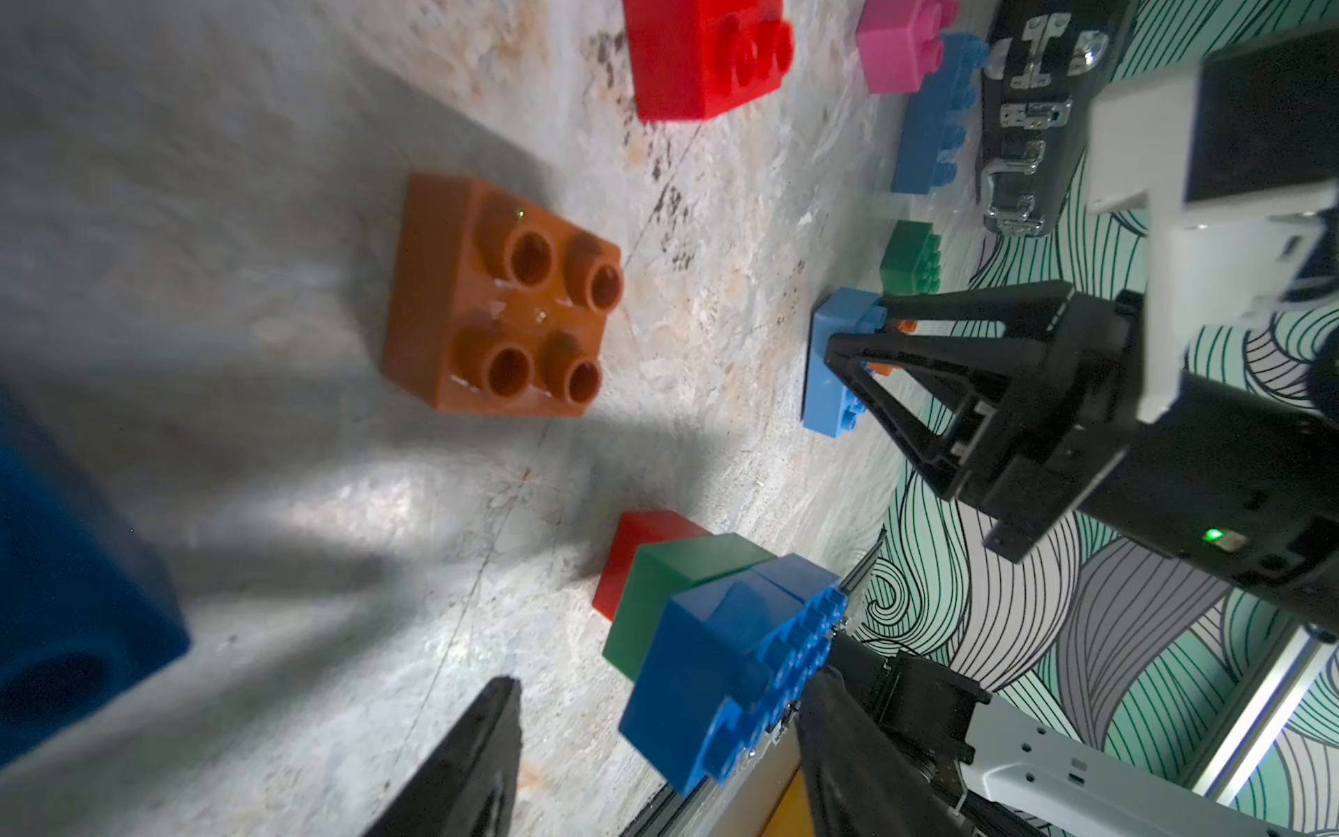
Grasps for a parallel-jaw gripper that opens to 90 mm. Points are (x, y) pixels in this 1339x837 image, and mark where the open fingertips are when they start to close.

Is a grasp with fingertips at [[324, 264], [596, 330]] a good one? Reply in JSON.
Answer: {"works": true}

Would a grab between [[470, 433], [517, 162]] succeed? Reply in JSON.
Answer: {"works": true}

